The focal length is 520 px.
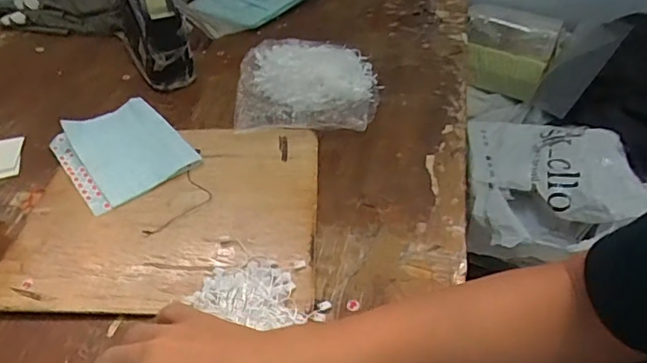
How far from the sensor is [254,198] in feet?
1.681

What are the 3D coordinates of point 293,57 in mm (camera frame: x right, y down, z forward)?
(-39, -159, 653)

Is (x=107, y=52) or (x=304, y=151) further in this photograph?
(x=107, y=52)

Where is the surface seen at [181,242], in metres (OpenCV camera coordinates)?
(-0.132, 0.056, 0.473)

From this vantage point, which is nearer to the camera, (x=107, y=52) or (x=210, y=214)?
(x=210, y=214)

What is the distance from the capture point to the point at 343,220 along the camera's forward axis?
497 mm

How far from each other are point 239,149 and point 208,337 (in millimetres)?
282

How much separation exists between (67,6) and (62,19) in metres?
0.024

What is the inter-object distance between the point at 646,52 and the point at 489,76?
324mm

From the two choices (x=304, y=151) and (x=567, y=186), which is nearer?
(x=304, y=151)

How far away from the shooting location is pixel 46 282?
0.439 metres

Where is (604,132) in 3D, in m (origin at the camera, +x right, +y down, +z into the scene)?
(0.498, -0.089, 0.953)

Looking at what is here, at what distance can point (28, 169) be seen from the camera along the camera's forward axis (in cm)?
55.9

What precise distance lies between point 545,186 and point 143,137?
0.653 m

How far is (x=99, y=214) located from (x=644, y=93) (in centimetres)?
111.9

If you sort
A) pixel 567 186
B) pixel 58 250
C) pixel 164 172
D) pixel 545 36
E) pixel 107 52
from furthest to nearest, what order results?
pixel 545 36 > pixel 567 186 > pixel 107 52 > pixel 164 172 > pixel 58 250

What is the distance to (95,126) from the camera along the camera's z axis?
1.952 ft

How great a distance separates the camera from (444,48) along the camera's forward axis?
0.726 metres

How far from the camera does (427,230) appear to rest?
1.593 ft

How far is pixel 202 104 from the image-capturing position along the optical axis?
643mm

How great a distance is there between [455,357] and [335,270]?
14.0 centimetres

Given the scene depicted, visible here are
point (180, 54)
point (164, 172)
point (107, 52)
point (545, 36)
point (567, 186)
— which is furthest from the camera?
point (545, 36)

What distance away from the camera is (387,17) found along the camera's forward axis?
81.5 cm
